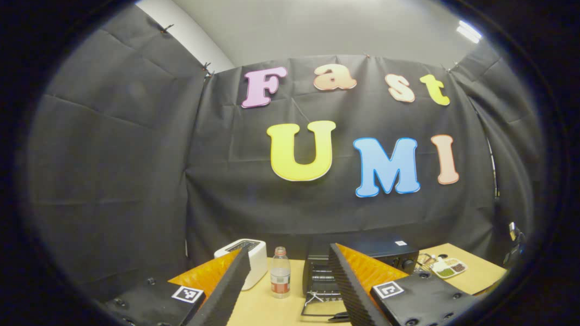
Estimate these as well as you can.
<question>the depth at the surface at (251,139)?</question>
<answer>Approx. 36.7 inches</answer>
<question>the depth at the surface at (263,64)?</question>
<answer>Approx. 42.8 inches</answer>
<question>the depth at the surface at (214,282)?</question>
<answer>Approx. 3.0 inches</answer>
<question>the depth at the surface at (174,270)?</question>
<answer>Approx. 23.8 inches</answer>
